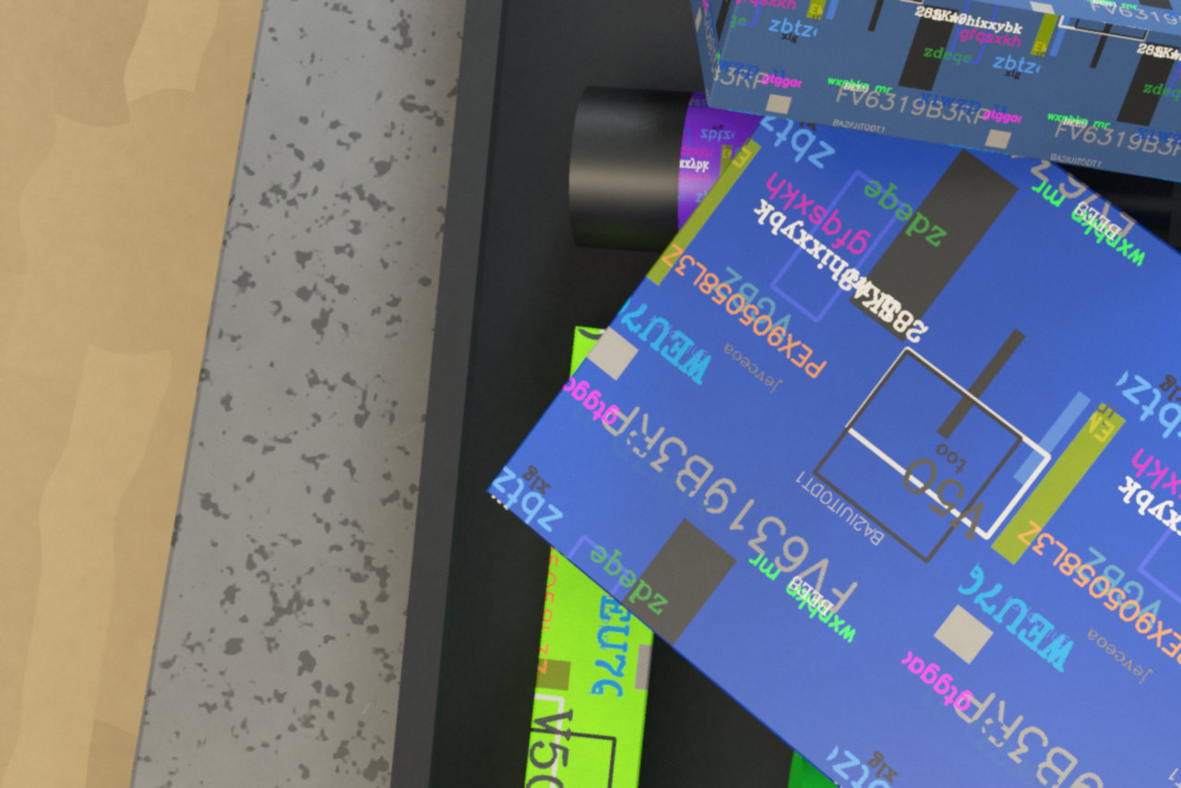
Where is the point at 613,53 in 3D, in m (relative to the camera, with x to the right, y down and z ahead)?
(0.009, -0.133, 1.071)

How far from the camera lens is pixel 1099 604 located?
87.9cm

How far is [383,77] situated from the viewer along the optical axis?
3.510ft

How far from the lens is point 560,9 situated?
1073mm

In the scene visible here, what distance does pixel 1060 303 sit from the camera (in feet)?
2.929

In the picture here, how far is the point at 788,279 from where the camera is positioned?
0.923 meters

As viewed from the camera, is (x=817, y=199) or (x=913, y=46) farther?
(x=817, y=199)

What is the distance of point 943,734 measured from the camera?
892mm

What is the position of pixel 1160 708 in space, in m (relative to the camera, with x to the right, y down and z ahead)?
(0.181, 0.100, 0.870)

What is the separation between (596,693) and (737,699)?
0.083 meters

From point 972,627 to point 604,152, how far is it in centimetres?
22.4

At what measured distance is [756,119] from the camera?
3.236ft

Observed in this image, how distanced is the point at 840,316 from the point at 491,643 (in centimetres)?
20.4

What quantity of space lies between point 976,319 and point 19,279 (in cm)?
117.9

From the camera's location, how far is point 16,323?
1946 mm

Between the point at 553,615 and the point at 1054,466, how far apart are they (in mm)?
199

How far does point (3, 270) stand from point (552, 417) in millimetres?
1089

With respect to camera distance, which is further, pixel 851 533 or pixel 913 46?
pixel 851 533

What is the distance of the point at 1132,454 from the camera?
0.881 meters

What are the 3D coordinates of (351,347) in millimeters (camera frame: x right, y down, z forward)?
(-91, -18, 1051)
